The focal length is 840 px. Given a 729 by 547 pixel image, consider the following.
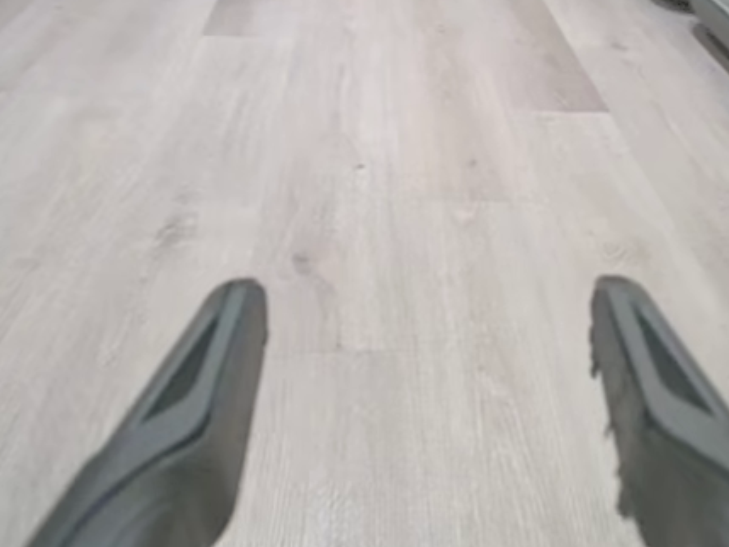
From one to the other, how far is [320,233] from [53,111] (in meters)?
0.553

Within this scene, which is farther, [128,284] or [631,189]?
[631,189]

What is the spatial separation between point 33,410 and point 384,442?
1.085 feet

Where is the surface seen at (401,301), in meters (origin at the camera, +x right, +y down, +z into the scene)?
(0.042, 0.030, 0.954)

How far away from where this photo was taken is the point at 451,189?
1165 mm

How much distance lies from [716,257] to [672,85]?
1.899 ft

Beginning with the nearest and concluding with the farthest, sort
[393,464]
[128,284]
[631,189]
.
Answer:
[393,464]
[128,284]
[631,189]

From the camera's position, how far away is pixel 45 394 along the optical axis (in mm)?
834

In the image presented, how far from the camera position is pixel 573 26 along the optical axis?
1.746 meters

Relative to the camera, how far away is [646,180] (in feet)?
3.907

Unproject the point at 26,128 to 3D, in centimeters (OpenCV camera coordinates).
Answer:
(-51.0, -22.3, 128.9)

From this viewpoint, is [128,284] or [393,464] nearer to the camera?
[393,464]

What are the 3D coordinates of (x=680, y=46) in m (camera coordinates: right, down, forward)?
(0.660, -0.477, 1.653)

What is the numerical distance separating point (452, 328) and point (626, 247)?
28.9cm

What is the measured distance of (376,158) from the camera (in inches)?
48.34

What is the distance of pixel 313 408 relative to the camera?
0.820m

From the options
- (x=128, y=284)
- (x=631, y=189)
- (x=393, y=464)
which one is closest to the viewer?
(x=393, y=464)

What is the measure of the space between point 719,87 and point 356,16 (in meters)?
0.770

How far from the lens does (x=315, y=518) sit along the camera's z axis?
0.716 metres

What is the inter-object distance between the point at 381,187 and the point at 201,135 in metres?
0.309

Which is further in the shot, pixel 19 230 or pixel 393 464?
pixel 19 230

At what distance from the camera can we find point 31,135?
127.1cm

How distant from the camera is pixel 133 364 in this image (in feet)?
2.848
